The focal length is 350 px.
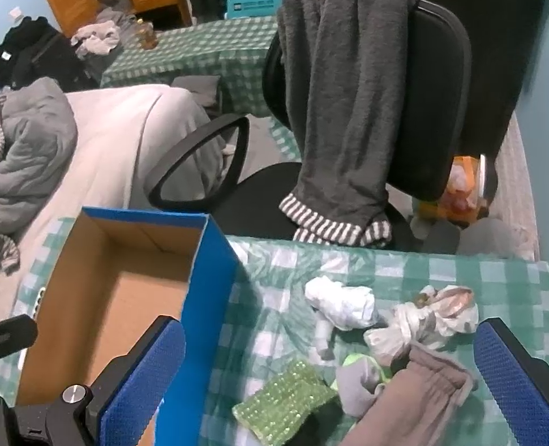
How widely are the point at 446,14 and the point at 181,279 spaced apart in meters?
0.56

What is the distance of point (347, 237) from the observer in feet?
2.23

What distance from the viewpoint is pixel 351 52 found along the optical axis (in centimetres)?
55.4

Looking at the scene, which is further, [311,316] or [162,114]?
[162,114]

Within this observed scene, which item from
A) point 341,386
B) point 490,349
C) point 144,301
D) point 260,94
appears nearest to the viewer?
point 490,349

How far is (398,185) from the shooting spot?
67.5cm

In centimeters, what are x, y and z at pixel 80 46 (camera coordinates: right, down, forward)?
(-127.2, -108.2, 175.4)

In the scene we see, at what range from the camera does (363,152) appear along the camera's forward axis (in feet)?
2.13

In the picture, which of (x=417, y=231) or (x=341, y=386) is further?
(x=417, y=231)

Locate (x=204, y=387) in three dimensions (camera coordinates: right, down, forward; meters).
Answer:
(-0.089, 0.195, 0.381)

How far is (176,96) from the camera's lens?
1.27 m

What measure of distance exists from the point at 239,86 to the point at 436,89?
1286 mm

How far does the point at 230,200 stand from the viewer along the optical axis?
0.83 m

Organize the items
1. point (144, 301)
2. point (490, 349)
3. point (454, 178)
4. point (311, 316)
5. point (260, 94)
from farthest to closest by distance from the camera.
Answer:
point (260, 94), point (454, 178), point (144, 301), point (311, 316), point (490, 349)

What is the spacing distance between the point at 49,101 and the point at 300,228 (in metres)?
1.23

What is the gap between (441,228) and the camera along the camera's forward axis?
0.52 m

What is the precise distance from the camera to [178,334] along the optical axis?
11.0 centimetres

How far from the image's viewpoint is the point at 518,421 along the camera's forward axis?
6.4cm

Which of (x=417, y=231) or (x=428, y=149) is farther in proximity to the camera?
(x=417, y=231)

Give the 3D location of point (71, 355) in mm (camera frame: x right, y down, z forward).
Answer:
(-305, 188, 423)

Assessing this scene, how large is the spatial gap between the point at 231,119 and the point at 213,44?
1.05 metres

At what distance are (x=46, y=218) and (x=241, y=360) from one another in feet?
3.23

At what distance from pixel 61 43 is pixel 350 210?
199.5 cm
